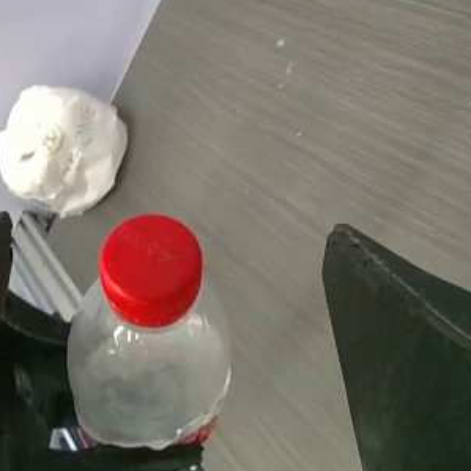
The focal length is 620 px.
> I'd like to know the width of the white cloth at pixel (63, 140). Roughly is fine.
14 cm.
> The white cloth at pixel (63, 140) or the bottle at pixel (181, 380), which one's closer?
The bottle.
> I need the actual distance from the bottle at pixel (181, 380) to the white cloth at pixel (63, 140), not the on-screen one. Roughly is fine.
45 cm.
